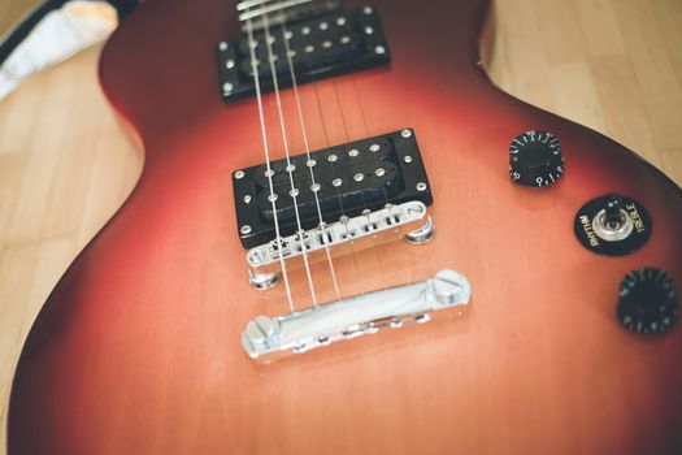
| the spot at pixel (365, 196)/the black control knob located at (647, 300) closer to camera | The black control knob located at (647, 300) |
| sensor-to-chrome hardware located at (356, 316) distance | 0.436 m |
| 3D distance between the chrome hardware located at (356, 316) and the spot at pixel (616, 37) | 0.294 m |
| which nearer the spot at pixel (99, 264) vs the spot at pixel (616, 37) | The spot at pixel (99, 264) |
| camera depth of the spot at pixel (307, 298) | 0.464 m |
